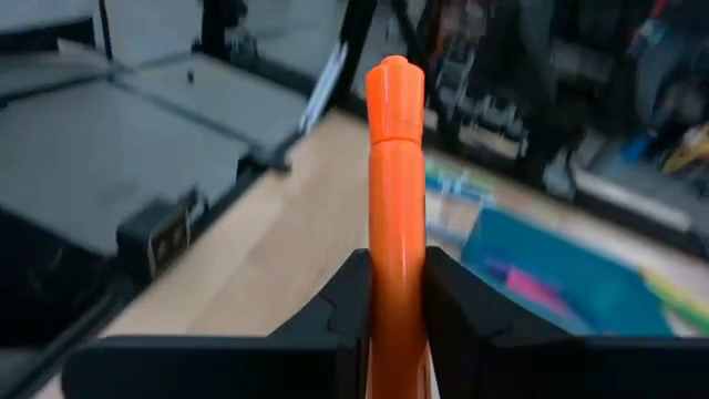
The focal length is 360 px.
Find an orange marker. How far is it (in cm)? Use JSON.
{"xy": [394, 79], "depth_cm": 10.1}
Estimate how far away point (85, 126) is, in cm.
166.9
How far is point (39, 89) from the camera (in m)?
1.780
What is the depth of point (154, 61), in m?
2.410
